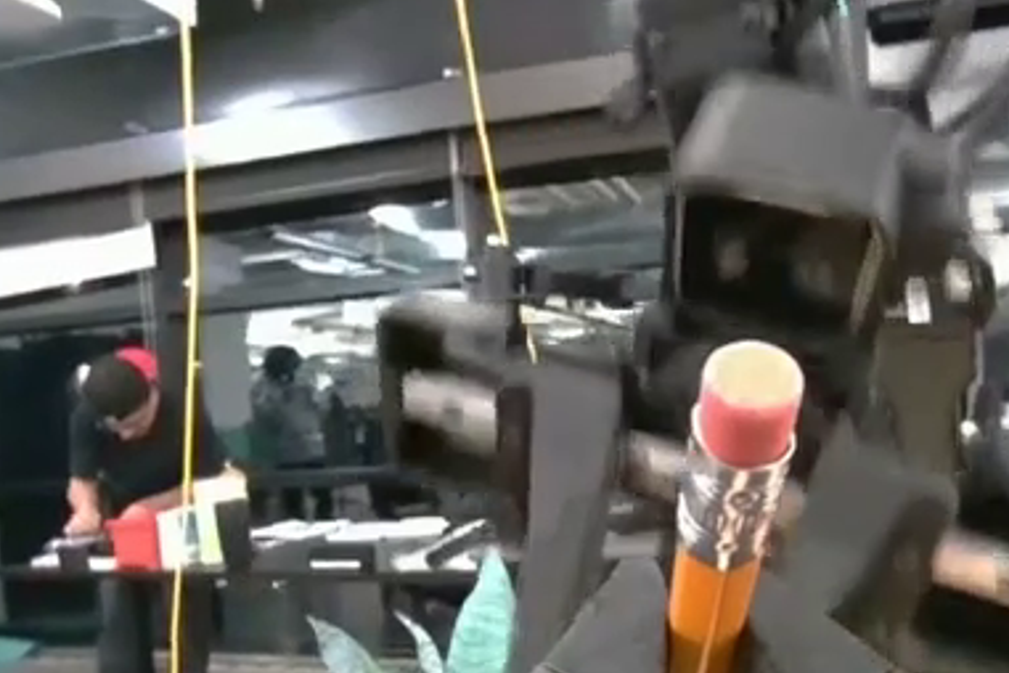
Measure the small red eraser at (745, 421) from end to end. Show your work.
True size ≈ 1.0 cm
Edge pixels: (737, 468), (760, 342)
Size in the image = sqrt((760 - 737)^2 + (468 - 342)^2) = 128 px
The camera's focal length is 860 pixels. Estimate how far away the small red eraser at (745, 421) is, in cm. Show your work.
Distance = focal length * true size / size in the image = 860 * 1.0 / 128 = 6.7 cm
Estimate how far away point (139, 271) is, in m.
3.699
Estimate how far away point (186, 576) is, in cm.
222.6
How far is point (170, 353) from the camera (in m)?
3.713
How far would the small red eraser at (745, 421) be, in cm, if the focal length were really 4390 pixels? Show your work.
Distance = focal length * true size / size in the image = 4390 * 1.0 / 128 = 34.3 cm
